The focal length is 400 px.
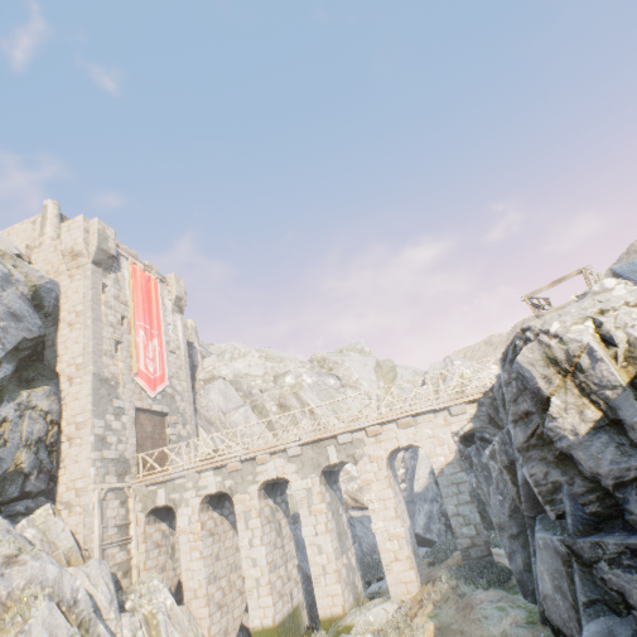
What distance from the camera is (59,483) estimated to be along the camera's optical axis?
18096mm

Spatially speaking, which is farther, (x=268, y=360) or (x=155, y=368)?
(x=268, y=360)

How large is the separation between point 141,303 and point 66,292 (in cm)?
426

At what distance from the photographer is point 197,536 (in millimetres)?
18029

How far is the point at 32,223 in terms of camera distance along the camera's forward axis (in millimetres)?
28146

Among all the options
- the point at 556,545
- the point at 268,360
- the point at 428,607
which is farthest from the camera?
the point at 268,360

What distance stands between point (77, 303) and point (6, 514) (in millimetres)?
10463

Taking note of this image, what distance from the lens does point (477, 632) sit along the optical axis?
35.5 feet

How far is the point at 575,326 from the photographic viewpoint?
28.7ft

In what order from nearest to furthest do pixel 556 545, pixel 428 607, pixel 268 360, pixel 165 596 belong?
pixel 556 545, pixel 428 607, pixel 165 596, pixel 268 360

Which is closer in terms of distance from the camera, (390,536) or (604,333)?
(604,333)

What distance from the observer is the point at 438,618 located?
12407 millimetres

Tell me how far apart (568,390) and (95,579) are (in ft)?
56.8

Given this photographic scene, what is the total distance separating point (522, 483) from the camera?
10831mm

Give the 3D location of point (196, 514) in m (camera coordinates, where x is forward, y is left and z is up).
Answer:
(18.48, 5.76, -9.18)

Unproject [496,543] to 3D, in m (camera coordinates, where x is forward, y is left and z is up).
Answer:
(18.80, -8.22, -10.49)

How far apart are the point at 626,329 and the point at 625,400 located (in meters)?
1.35

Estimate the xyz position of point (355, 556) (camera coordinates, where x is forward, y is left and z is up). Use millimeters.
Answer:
(19399, -1732, -11619)

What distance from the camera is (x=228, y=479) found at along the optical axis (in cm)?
1858

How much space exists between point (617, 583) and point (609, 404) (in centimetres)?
331

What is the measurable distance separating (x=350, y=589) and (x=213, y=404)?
1851cm

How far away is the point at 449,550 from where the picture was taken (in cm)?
1787

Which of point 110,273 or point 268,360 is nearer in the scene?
point 110,273
